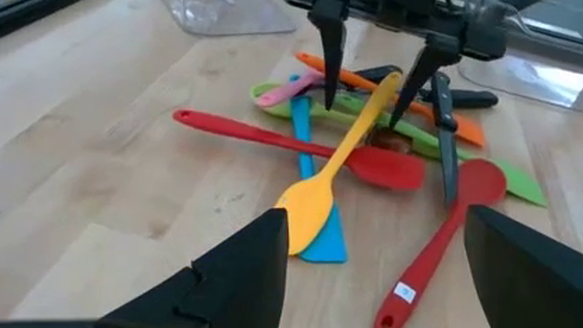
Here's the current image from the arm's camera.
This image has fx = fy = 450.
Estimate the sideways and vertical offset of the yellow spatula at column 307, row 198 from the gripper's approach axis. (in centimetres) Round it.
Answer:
Left 3 centimetres, down 9 centimetres
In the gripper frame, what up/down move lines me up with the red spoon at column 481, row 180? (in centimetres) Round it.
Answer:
Down 10 centimetres
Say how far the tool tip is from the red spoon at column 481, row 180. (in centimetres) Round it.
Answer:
29 centimetres
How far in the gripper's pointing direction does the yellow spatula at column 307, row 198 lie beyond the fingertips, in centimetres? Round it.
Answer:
19 centimetres
